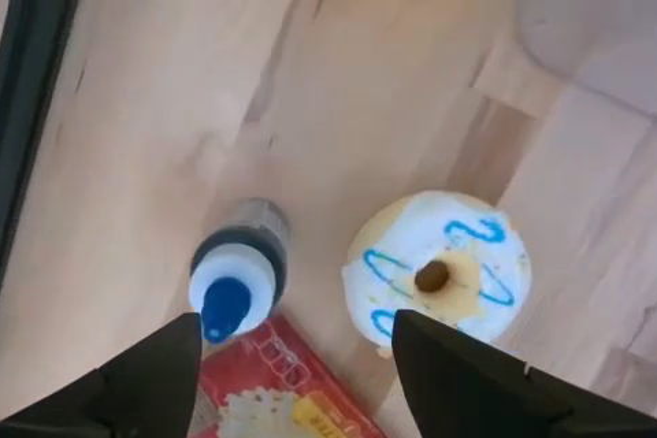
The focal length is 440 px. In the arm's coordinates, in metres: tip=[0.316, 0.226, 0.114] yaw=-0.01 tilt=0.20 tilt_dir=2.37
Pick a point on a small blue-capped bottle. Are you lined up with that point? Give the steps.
Small blue-capped bottle: pixel (233, 281)
Going straight down, the gripper lands at: (319, 238)
Error right in the image ≈ -0.023 m
Error up in the image ≈ 0.005 m, ignoring height (the point only appears below the landing spot because of the viewpoint)
Image right, in the arm's axes = (cos(yaw), sin(yaw)) = (cos(-0.01), sin(-0.01)) = (1.000, -0.010)
Image up, in the arm's axes = (-sin(yaw), cos(yaw)) = (0.010, 1.000)
Move = error right × image right + error up × image up = -0.023 × (1.000, -0.010) + 0.005 × (0.010, 1.000) = (-0.023, 0.005) m
Goal = tip + move = (0.316, 0.226) + (-0.023, 0.005) = (0.293, 0.231) m
Length of the move = √((-0.023)² + 0.005²) = 0.024 m
Lined up (within 0.02 m)? 0.024 ≥ 0.02, so no
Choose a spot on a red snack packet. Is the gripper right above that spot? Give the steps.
Red snack packet: pixel (301, 431)
Going straight down, the gripper lands at: (319, 238)
Error right in the image ≈ -0.007 m
Error up in the image ≈ -0.107 m
Image right, in the arm's axes = (cos(yaw), sin(yaw)) = (cos(-0.01), sin(-0.01)) = (1.000, -0.010)
Image up, in the arm's axes = (-sin(yaw), cos(yaw)) = (0.010, 1.000)
Move = error right × image right + error up × image up = -0.007 × (1.000, -0.010) + (-0.107) × (0.010, 1.000) = (-0.008, -0.107) m
Goal = tip + move = (0.316, 0.226) + (-0.008, -0.107) = (0.308, 0.119) m
Length of the move = √((-0.008)² + (-0.107)²) = 0.107 m
Lined up (within 0.02 m)? 0.107 ≥ 0.02, so no
